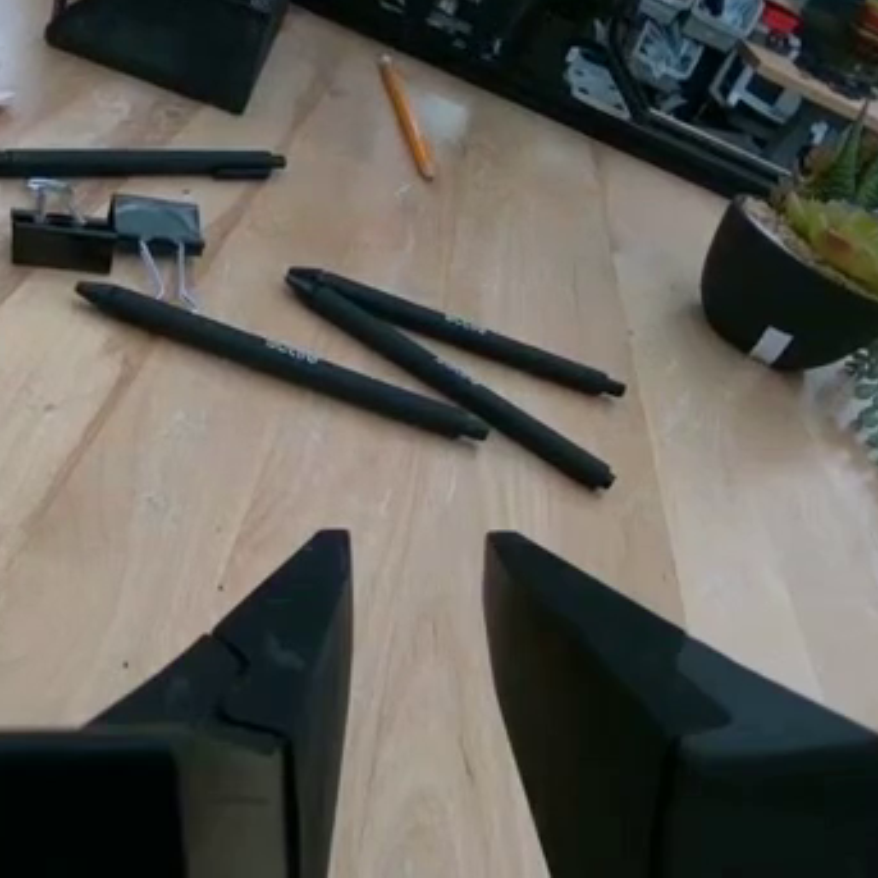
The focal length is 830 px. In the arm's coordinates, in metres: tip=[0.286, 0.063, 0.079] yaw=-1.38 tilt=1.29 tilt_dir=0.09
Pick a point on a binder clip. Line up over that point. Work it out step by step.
Binder clip: pixel (62, 239)
Where the gripper would land: (243, 856)
Error right in the picture ≈ -0.085 m
Error up in the picture ≈ 0.178 m
Picture right, in the arm's axes = (cos(yaw), sin(yaw)) = (cos(-1.38), sin(-1.38)) = (0.190, -0.982)
Picture up, in the arm's axes = (-sin(yaw), cos(yaw)) = (0.982, 0.190)
Move = error right * picture right + error up * picture up = -0.085 * (0.190, -0.982) + 0.178 * (0.982, 0.190) = (0.159, 0.117) m
Target = tip + move = (0.286, 0.063) + (0.159, 0.117) = (0.445, 0.180) m
Distance to move = sqrt(0.159^2 + 0.117^2) = 0.197 m
Lined up to begin with (within 0.02 m)? 0.197 >= 0.02, so no
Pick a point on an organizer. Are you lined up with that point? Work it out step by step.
Organizer: pixel (170, 19)
Where the gripper would land: (243, 856)
Error right in the picture ≈ -0.092 m
Error up in the picture ≈ 0.422 m
Picture right, in the arm's axes = (cos(yaw), sin(yaw)) = (cos(-1.38), sin(-1.38)) = (0.190, -0.982)
Picture up, in the arm's axes = (-sin(yaw), cos(yaw)) = (0.982, 0.190)
Move = error right * picture right + error up * picture up = -0.092 * (0.190, -0.982) + 0.422 * (0.982, 0.190) = (0.397, 0.171) m
Target = tip + move = (0.286, 0.063) + (0.397, 0.171) = (0.683, 0.234) m
Distance to move = sqrt(0.397^2 + 0.171^2) = 0.432 m
Lined up (within 0.02 m)? 0.432 >= 0.02, so no
